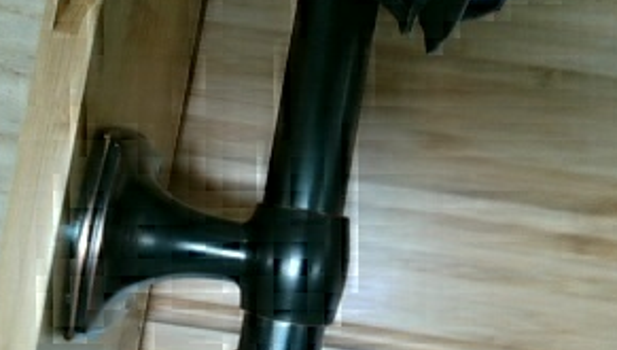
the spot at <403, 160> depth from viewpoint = 24 cm
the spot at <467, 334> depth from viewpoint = 23 cm
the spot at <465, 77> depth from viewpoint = 24 cm
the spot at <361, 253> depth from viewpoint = 23 cm
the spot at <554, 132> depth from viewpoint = 23 cm
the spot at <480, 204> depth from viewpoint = 23 cm
